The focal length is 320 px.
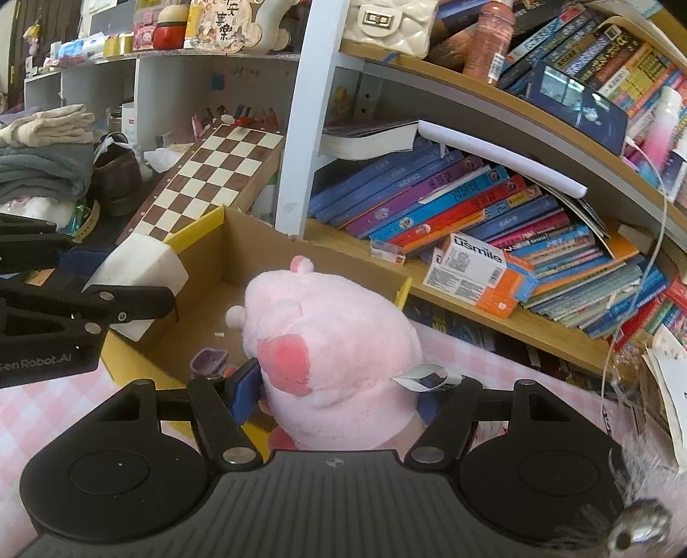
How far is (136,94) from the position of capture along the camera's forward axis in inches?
18.46

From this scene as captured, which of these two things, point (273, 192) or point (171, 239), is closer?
point (171, 239)

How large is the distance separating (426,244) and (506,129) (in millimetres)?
291

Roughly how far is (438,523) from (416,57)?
15.72 inches

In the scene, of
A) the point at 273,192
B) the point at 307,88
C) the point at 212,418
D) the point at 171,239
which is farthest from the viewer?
the point at 273,192

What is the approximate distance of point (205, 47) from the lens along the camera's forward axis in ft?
1.092

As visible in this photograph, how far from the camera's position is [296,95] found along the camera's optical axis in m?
0.336

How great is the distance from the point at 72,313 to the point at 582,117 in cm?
50.2

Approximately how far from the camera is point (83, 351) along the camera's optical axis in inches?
3.63

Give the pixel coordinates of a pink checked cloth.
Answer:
(26, 412)

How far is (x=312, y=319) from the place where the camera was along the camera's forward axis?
4.15 inches

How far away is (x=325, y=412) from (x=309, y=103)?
0.355 meters

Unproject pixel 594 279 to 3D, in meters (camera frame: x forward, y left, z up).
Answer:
(0.395, -0.427, 0.011)

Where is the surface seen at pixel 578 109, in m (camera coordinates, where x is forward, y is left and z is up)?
(0.267, -0.307, 0.222)

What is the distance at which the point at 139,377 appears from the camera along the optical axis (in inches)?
8.42

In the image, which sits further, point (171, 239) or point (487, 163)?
point (487, 163)

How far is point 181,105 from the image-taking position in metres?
0.599

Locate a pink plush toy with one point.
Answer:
[331,348]

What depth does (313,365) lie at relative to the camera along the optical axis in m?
0.091
